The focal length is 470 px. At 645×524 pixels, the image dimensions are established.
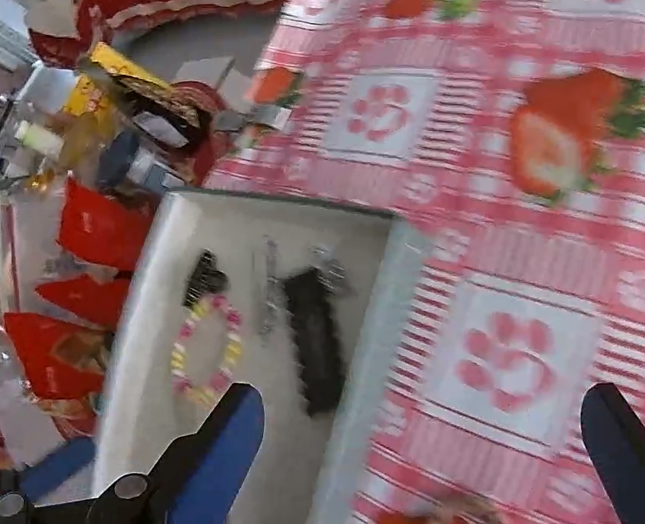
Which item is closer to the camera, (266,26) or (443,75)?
(443,75)

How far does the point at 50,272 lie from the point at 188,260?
554 mm

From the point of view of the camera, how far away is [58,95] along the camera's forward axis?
2698 mm

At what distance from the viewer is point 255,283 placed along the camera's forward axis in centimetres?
29.9

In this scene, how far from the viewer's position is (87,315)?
591 millimetres

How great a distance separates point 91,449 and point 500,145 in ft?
0.934

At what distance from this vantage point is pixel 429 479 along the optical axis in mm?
203

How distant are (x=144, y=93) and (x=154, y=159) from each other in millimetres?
106

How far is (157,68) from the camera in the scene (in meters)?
1.754

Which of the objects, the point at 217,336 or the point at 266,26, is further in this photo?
the point at 266,26

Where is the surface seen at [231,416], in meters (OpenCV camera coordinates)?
(-0.022, 0.035, 0.102)

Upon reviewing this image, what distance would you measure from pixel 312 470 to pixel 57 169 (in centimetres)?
84.8

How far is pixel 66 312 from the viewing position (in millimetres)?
675

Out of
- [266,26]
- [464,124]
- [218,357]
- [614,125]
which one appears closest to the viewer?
[614,125]

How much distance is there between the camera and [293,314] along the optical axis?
265mm

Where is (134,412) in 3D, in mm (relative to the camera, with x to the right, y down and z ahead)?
(-156, 117, 341)

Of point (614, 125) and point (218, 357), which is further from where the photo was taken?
point (218, 357)

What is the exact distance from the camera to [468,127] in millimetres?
248

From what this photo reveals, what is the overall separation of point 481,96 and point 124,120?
686mm

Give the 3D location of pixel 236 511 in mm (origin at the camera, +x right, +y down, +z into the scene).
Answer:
(-59, 151, 258)

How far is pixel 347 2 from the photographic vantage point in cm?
35.8

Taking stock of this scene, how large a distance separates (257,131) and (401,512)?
0.956 ft

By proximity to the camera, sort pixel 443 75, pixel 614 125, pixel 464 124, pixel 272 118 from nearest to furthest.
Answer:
pixel 614 125 < pixel 464 124 < pixel 443 75 < pixel 272 118
